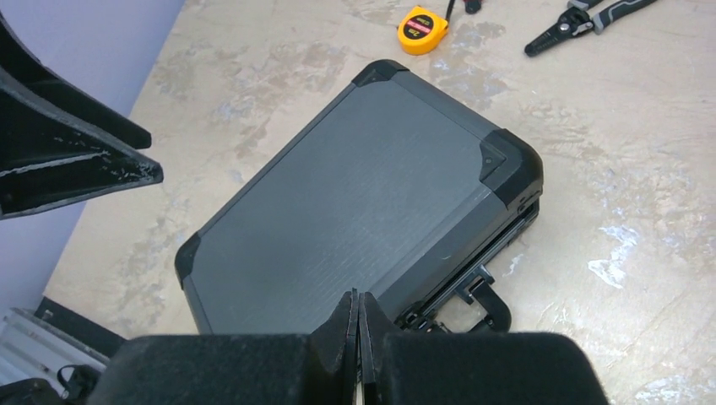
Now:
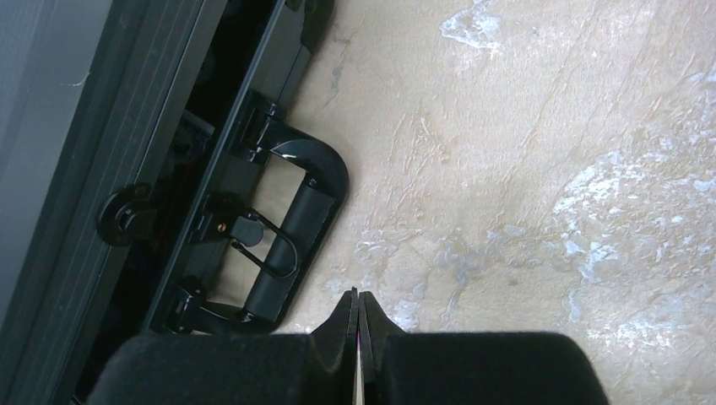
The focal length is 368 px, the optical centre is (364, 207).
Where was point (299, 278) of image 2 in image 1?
hidden
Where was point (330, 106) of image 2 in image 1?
[505, 278]
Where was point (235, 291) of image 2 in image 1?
hidden
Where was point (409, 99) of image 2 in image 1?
[559, 295]
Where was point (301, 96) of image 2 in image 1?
[487, 264]
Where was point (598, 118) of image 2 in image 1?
[673, 353]
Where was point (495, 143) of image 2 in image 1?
[606, 342]
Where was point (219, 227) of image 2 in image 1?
[428, 330]
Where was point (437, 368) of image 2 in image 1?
on the gripper
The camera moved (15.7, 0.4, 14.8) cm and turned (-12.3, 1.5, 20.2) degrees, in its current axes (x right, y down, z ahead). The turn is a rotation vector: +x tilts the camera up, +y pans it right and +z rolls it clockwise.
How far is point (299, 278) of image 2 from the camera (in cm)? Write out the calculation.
Match in image 1: hidden, so can't triangulate
Depth ≈ 22.3 cm
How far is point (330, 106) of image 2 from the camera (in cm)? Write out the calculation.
Match in image 1: (505, 278)
Lens distortion: small
Corrected for the turn = (505, 278) rotated by (12.3, -1.5, -20.2) degrees = (496, 149)
Parallax in x = 496 - 330 = 166 px
Pixels from centre = 496 - 364 = 132 px
Depth = (focal length × move right - pixels from centre × move ahead) / parallax = (368 × 15.7 - 132 × 14.8) / 166 = (5777.6 - 1953.6) / 166 = 3824 / 166 = 23.0 cm
